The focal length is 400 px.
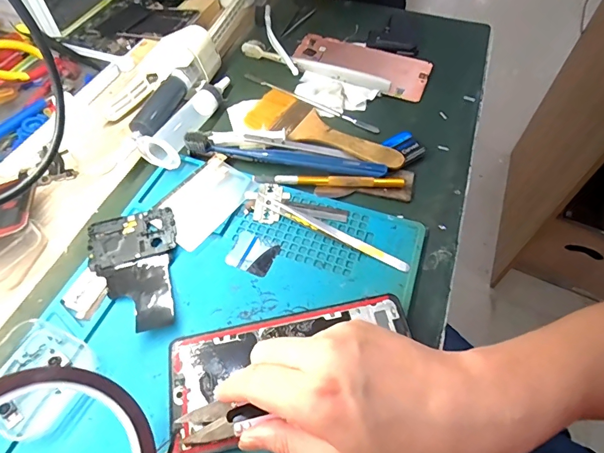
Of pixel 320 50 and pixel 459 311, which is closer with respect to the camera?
pixel 320 50

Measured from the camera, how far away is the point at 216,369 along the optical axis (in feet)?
0.87

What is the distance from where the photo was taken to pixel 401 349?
0.22 meters

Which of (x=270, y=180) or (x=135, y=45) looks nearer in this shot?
(x=270, y=180)

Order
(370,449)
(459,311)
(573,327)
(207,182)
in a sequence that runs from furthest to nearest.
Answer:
1. (459,311)
2. (207,182)
3. (573,327)
4. (370,449)

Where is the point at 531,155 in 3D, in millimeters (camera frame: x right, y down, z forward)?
(678, -210, 1186)

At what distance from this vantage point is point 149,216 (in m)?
0.34

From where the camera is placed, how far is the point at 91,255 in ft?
1.04

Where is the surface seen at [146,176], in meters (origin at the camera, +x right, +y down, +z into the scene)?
(-0.143, -0.046, 0.369)

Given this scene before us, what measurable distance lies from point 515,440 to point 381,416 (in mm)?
70

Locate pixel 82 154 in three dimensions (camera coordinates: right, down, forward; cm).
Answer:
(-21.2, -7.0, 38.8)

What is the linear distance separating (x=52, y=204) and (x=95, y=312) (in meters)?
0.13

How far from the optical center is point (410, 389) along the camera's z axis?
7.69 inches

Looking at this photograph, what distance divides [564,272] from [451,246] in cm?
97.0

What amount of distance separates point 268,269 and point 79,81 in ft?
1.08

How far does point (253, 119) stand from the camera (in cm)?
41.0

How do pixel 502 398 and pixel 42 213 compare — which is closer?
pixel 502 398

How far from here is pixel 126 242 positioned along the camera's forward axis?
0.32 metres

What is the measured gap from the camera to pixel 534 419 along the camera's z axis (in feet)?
0.65

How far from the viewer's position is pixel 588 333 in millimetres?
240

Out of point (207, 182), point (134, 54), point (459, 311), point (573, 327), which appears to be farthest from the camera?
point (459, 311)

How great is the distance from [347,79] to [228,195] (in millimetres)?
200

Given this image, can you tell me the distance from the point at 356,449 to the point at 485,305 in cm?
106.6
